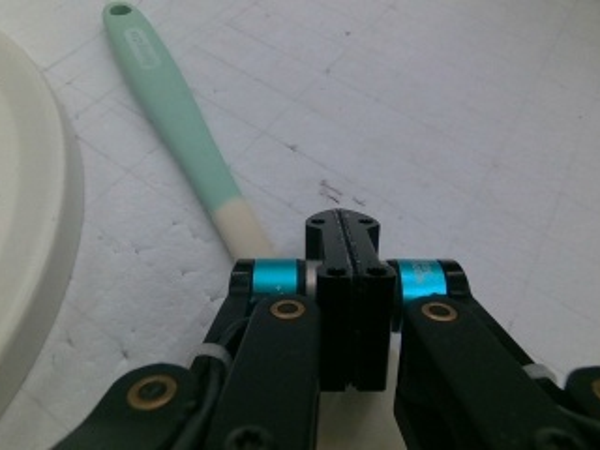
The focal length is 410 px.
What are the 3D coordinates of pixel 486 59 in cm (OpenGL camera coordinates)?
(7.9, 7.0, -17.1)

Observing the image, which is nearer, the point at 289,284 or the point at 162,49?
the point at 289,284

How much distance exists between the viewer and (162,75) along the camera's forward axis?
0.139 m

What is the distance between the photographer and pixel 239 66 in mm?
155

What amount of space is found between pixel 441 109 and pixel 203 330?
0.116 metres

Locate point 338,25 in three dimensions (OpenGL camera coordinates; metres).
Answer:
(0.016, 0.086, -0.174)

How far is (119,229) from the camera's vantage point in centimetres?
11.5

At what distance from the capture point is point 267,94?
0.148m

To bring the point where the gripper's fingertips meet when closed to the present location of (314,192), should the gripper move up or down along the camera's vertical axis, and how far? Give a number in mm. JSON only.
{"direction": "up", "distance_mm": 18}

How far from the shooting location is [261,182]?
12.8cm

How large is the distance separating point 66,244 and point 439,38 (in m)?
0.165

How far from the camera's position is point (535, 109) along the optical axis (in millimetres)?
158

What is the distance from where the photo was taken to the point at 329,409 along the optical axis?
8.7cm

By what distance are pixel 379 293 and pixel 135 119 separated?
105 mm

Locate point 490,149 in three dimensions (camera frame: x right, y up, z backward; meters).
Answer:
(0.068, 0.027, -0.144)

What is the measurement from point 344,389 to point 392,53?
0.138 m

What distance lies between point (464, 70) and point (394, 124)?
4.7 cm

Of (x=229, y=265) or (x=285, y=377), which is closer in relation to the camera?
(x=285, y=377)

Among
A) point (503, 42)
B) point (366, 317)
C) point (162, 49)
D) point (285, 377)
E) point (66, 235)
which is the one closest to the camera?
point (285, 377)

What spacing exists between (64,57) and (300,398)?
0.510ft

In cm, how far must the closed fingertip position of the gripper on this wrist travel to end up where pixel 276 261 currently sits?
3.2

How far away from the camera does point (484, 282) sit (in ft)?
0.383

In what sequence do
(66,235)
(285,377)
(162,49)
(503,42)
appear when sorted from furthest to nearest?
(503,42) > (162,49) > (66,235) > (285,377)

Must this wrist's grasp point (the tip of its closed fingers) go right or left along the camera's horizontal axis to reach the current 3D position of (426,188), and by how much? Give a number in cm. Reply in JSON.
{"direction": "right", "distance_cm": 3.2}

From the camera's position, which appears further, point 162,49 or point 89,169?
point 162,49

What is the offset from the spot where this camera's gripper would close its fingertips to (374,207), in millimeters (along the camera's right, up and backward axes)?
(14, 13, -13)

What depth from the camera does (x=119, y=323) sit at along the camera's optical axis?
102mm
